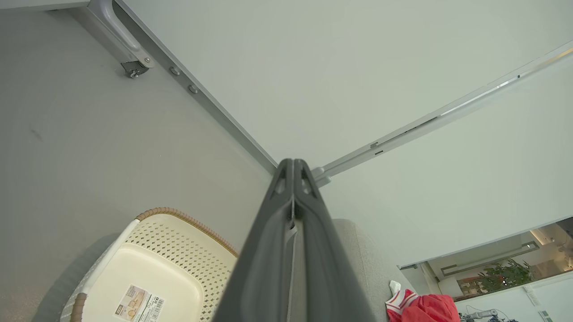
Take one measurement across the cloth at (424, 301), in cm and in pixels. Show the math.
Actual size ≈ 17.2 cm
Endpoints: (386, 301), (453, 301)
Size in the image = 453 − 386 = 67 px
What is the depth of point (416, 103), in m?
0.782
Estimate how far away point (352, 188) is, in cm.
104.3
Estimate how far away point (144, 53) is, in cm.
62.1
